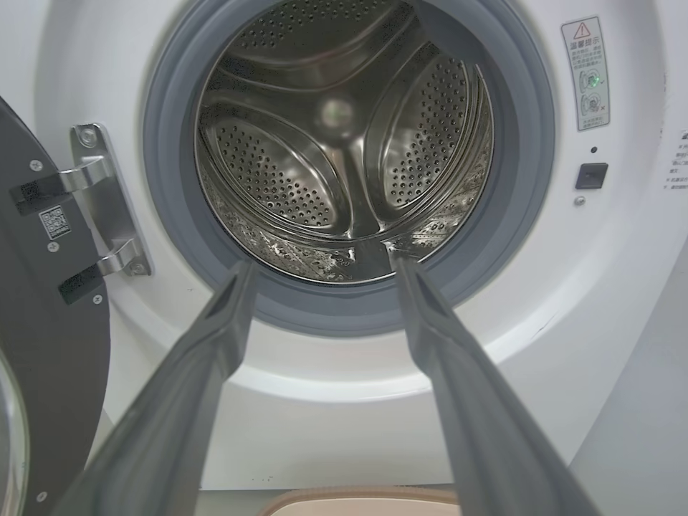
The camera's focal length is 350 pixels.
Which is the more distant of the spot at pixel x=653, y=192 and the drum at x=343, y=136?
the drum at x=343, y=136
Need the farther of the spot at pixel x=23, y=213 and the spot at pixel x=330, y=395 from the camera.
the spot at pixel x=330, y=395
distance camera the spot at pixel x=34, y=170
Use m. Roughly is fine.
0.23 metres
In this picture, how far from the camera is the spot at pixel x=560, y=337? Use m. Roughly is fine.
0.37 metres
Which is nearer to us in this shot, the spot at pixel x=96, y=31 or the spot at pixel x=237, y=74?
the spot at pixel x=96, y=31
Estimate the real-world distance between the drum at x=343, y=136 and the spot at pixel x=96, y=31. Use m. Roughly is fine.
0.45 metres
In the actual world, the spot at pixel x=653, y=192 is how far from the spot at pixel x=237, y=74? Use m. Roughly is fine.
0.58 metres
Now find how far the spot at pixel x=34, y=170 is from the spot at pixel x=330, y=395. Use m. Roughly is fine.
0.35 metres
